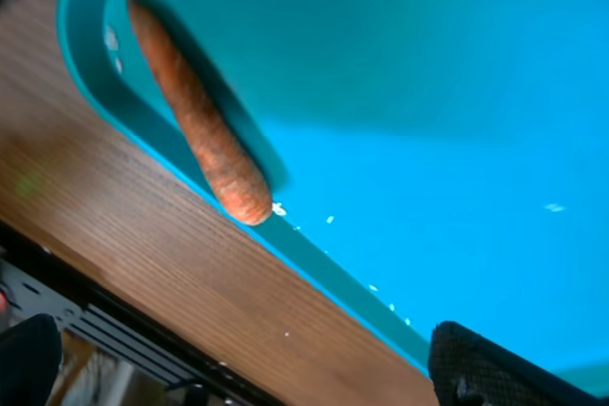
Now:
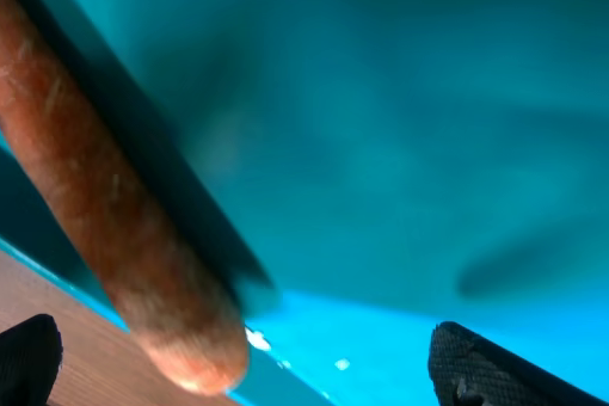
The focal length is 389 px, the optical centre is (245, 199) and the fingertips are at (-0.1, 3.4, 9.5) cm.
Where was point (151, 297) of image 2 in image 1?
[221, 156]
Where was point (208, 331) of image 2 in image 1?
[249, 179]
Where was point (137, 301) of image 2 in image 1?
[215, 159]
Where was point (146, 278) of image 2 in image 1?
[218, 145]
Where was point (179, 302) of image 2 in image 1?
[234, 160]
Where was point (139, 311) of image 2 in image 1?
[215, 165]
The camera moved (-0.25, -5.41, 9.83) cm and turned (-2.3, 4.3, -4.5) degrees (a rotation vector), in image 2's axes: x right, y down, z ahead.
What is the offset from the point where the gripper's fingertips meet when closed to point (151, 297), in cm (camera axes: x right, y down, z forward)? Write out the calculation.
Match in image 1: (221, 156)
Lens distortion: small
With the camera's turn undone = (221, 156) rotated by (2.3, -4.3, 4.5) degrees = (195, 137)
Parallax in y = 137 - 297 = -160 px
Pixels from centre = 137 - 199 = -62 px
Depth = (focal length * move down - pixels from centre * move ahead) / parallax = (389 * (-5.41) - (-62) * 9.83) / (-160) = (-2104.49 - (-609.46)) / (-160) = -1495.03 / (-160) = 9.3 cm
Right of the camera = (x - centre x) * depth / focal length = (151 - 245) * 9.3 / 389 = -2.2 cm
Down from the camera = (y - centre y) * depth / focal length = (297 - 199) * 9.3 / 389 = 2.3 cm
From the fingertips = (right, down, depth) - fingertips = (-2.2, 2.3, 9.3) - (-0.1, 3.4, 9.5) = (-2.1, -1.1, -0.2) cm
Between the fingers? maybe
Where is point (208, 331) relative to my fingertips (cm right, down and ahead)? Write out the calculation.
Match in image 1: (249, 179)
Lens distortion: small
With the camera's turn undone = (249, 179) rotated by (2.3, -4.3, 4.5) degrees = (222, 162)
Parallax in y = 162 - 331 = -169 px
Pixels from centre = 162 - 199 = -37 px
Depth = (focal length * move down - pixels from centre * move ahead) / parallax = (389 * (-5.41) - (-37) * 9.83) / (-169) = (-2104.49 - (-363.71)) / (-169) = -1740.78 / (-169) = 10.3 cm
Right of the camera = (x - centre x) * depth / focal length = (208 - 245) * 10.3 / 389 = -1.0 cm
Down from the camera = (y - centre y) * depth / focal length = (331 - 199) * 10.3 / 389 = 3.5 cm
From the fingertips = (right, down, depth) - fingertips = (-1.0, 3.5, 10.3) - (-0.1, 3.4, 9.5) = (-0.9, 0.1, 0.8) cm
Between the fingers? maybe
